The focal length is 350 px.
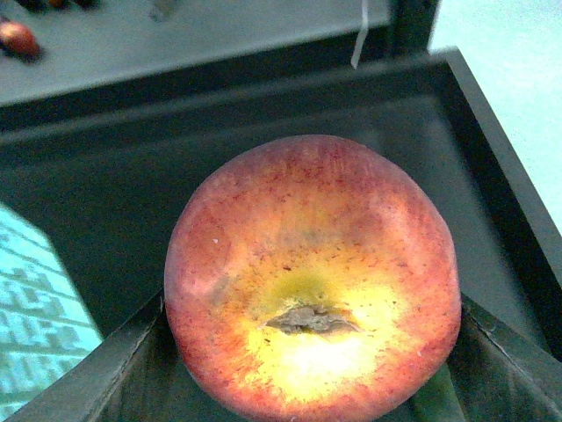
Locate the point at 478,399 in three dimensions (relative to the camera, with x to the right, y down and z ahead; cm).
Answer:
(4.3, 4.0, 7.6)

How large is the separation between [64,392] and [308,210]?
2.14 inches

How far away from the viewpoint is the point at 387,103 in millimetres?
606

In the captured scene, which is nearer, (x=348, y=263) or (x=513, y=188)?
(x=348, y=263)

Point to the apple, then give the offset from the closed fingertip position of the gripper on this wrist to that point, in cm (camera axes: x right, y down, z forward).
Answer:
(312, 265), offset (-0.2, -1.3, -3.3)

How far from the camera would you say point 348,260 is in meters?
0.067

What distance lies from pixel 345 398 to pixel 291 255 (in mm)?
32

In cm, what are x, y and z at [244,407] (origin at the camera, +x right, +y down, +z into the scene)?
(-0.8, 4.0, 7.3)

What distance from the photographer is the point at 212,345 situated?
0.071 metres

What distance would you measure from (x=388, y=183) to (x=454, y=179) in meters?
0.507

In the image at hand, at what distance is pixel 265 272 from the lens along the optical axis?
0.221 feet

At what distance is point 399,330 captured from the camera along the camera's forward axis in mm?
69

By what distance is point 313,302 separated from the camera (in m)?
0.068

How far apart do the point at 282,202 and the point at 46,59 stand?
3.463ft

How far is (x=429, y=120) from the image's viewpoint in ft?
1.895

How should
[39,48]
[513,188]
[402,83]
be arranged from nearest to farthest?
1. [513,188]
2. [402,83]
3. [39,48]

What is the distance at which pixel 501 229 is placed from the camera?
1.445 feet

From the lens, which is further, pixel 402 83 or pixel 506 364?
pixel 402 83
